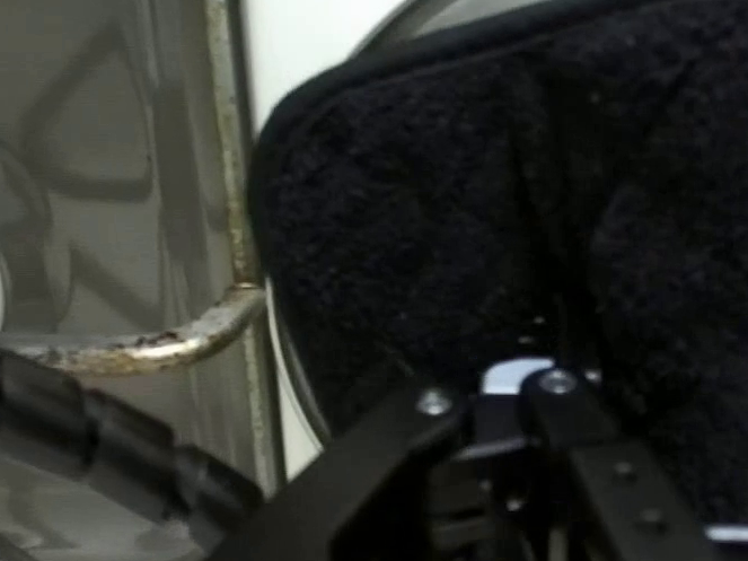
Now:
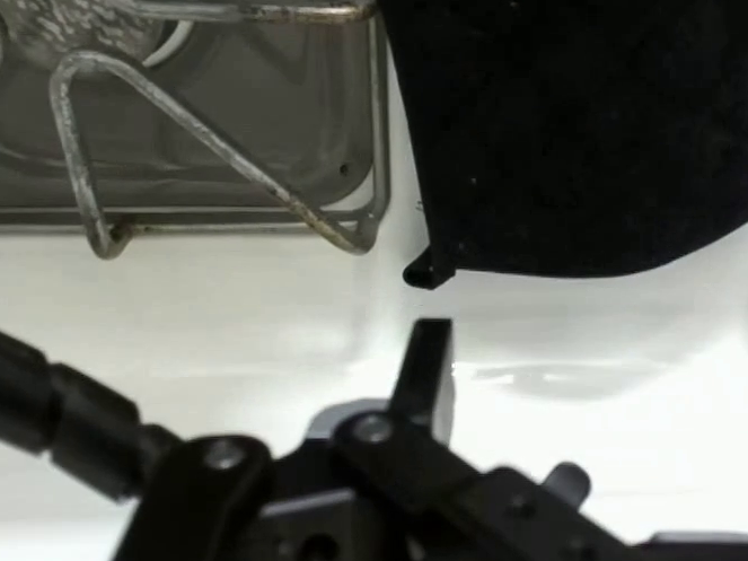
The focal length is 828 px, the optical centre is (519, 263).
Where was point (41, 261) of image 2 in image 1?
out of view
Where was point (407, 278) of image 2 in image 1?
out of view
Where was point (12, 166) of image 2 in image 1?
out of view
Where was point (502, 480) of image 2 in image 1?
on the gripper
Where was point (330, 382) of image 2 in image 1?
out of view
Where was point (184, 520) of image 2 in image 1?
on the gripper
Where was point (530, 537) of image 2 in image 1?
on the gripper
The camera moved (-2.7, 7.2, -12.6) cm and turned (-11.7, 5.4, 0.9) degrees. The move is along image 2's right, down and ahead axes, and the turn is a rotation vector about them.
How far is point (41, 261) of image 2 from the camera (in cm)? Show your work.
In image 1: out of view, so can't triangulate
Depth by eye ≈ 36.0 cm
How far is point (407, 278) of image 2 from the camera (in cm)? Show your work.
In image 1: out of view, so can't triangulate
Depth by eye ≈ 38.5 cm
